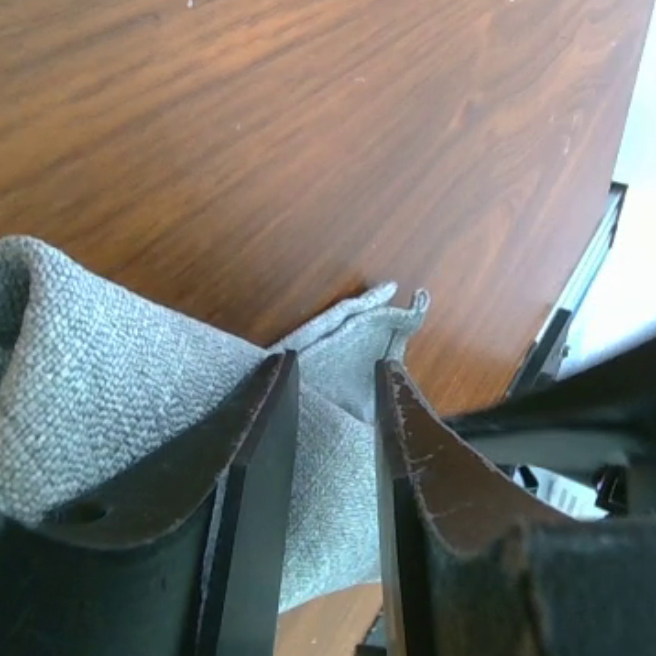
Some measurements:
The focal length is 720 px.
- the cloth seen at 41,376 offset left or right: 3.4 centimetres left
